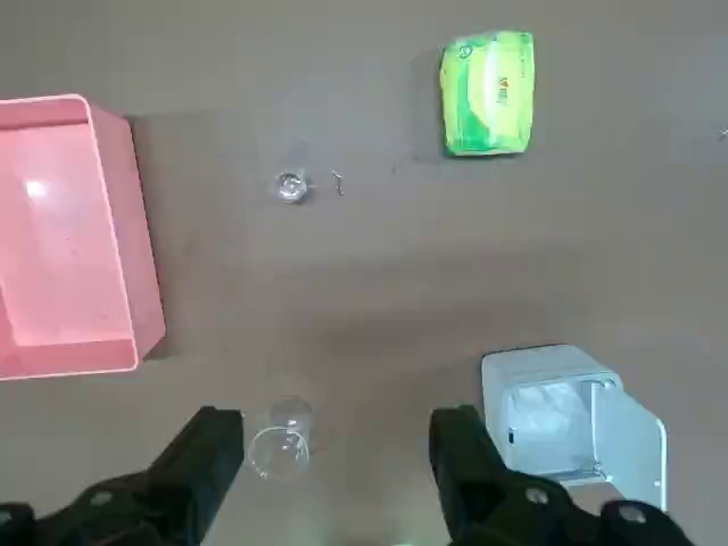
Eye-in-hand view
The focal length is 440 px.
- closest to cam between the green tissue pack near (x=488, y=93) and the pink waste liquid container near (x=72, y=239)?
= green tissue pack
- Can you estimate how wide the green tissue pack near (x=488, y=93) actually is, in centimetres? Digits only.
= 11.0
